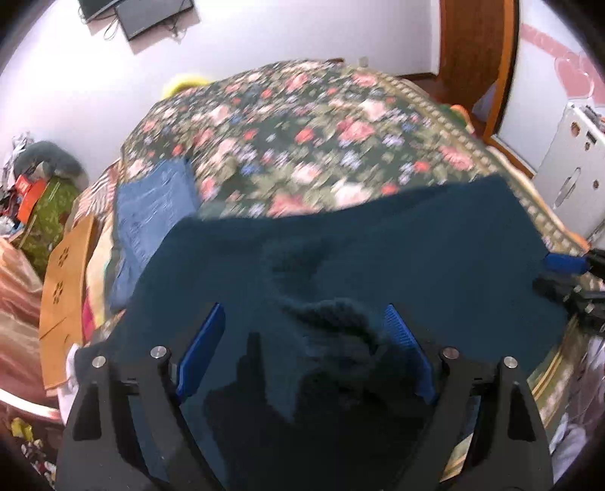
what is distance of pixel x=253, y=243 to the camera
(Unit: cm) 20.2 centimetres
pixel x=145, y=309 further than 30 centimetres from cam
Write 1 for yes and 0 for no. 0
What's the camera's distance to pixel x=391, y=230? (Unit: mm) 191 millimetres
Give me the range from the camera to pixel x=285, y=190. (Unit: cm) 28.3 centimetres
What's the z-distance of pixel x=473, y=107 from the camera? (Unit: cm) 118.8 centimetres
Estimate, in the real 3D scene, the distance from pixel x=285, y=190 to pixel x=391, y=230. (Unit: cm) 14.5 centimetres
